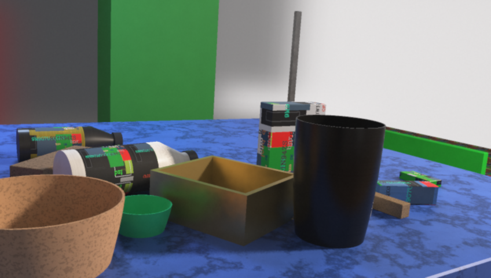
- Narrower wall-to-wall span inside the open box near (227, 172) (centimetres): 10.0
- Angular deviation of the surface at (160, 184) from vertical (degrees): 0
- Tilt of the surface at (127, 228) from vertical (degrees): 16
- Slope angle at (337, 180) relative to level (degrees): 87
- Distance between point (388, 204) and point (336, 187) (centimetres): 15.9
